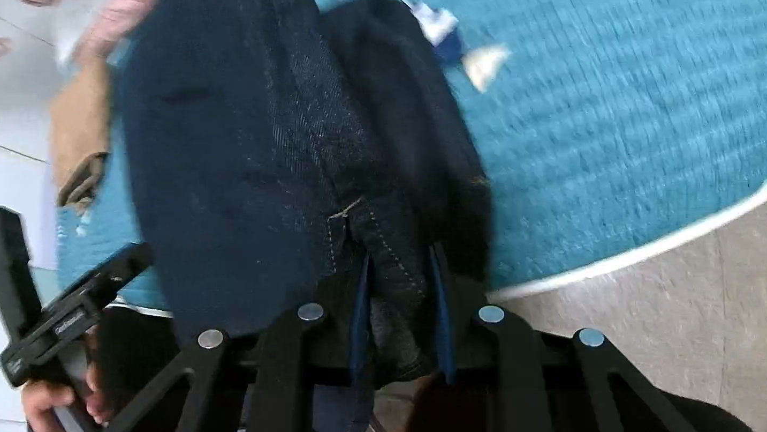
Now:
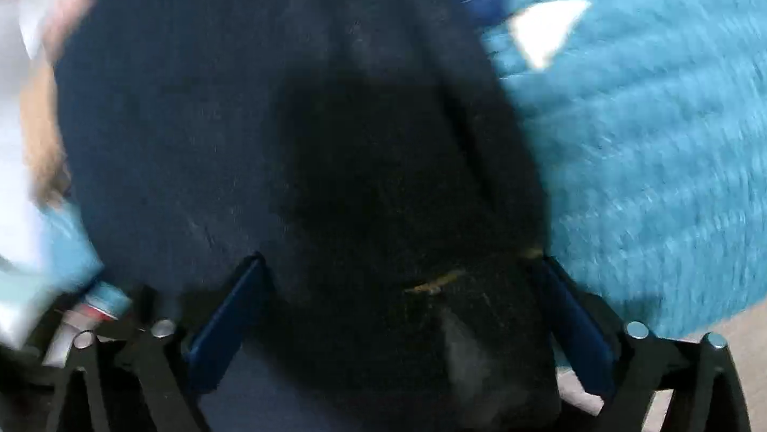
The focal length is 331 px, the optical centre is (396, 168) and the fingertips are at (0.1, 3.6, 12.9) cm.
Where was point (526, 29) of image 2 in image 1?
[470, 67]
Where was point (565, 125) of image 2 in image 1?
[490, 121]
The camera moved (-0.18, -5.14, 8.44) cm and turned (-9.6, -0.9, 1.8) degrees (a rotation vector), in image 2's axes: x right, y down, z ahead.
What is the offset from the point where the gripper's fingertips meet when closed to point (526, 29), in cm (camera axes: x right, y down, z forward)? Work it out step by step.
Match in image 1: (470, 67)
Lens distortion: too large to triangulate
Depth ≈ 12.4 cm
Right of the camera ≈ 5.5 cm
Down from the camera ≈ -5.9 cm
From the fingertips = (right, down, depth) - fingertips = (5.5, -5.9, 12.4) - (0.1, 3.6, 12.9) = (5.4, -9.5, -0.5) cm
Is that point where the fingertips would close? no
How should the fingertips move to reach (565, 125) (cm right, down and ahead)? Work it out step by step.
Match in image 1: (490, 121)
Lens distortion: too large to triangulate
Depth ≈ 11.7 cm
Right of the camera ≈ 6.6 cm
Down from the camera ≈ -1.7 cm
From the fingertips = (right, down, depth) - fingertips = (6.6, -1.7, 11.7) - (0.1, 3.6, 12.9) = (6.5, -5.3, -1.2) cm
Is that point where the fingertips would close? no
